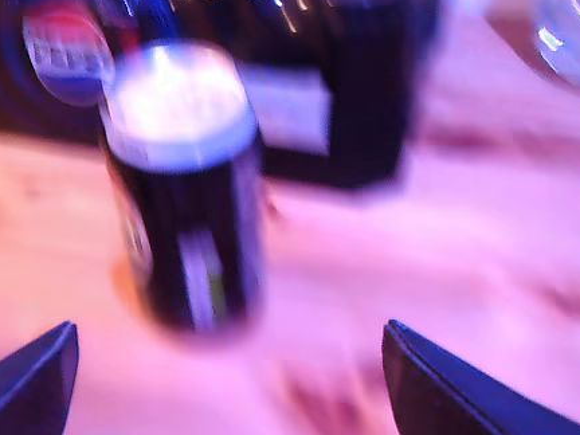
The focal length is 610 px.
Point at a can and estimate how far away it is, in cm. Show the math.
Location: (177, 116)
Endpoints: (117, 195), (258, 179)
Size in the image = √((258 − 117)² + (195 − 179)²) = 142 px
Physical size ≈ 5.9 cm
Depth = focal length × physical size ÷ size in the image = 610 × 5.9 ÷ 142 = 25.3 cm
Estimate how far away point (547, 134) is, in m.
0.410
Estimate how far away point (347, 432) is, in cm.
25.3
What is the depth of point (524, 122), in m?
0.424
